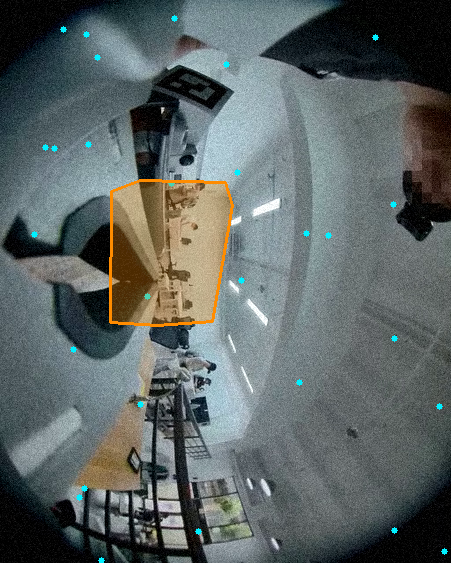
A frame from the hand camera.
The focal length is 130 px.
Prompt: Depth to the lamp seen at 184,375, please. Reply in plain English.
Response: Approximately 0.52 metres.

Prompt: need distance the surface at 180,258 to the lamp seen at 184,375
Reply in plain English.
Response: My estimate is 5.74 metres.

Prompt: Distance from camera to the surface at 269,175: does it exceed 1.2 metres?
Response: yes

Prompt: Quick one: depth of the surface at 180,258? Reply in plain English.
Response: Its depth is about 5.73 metres.

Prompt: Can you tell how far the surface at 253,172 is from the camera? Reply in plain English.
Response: Depth: 3.54 metres.

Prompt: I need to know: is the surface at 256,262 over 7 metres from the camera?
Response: no

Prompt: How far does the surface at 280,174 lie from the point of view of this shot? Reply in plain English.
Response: Its depth is about 2.63 metres.

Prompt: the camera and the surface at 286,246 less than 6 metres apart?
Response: yes

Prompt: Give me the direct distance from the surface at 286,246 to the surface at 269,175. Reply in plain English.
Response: roughly 1.71 metres

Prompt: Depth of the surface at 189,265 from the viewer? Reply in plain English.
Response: Its depth is about 5.87 metres.

